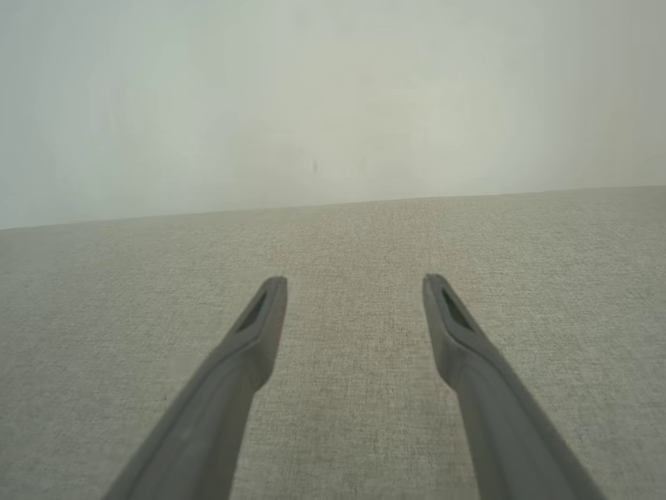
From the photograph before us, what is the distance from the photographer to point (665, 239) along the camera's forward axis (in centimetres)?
22.6

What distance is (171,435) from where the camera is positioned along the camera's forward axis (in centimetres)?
6.4

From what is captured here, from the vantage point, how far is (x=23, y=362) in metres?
0.208

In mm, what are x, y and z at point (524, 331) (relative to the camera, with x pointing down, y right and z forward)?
(43, 102, 169)

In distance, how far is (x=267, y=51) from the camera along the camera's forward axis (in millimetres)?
466

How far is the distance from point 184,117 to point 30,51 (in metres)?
0.231

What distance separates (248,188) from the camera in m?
0.562

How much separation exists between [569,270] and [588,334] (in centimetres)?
5.8

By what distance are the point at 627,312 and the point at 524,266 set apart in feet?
0.207

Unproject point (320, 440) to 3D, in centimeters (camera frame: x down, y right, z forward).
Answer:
(8.0, -0.5, 13.9)

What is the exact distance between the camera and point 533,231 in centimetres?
25.6

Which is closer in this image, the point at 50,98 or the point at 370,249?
the point at 370,249

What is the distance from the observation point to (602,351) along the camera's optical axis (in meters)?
0.151

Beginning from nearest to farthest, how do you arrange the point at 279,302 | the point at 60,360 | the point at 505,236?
the point at 279,302 < the point at 60,360 < the point at 505,236

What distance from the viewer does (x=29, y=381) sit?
194mm

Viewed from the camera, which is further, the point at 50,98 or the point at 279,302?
the point at 50,98

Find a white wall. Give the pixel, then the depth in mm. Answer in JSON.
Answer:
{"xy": [338, 104], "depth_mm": 482}

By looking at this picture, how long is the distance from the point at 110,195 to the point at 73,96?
15.1 cm
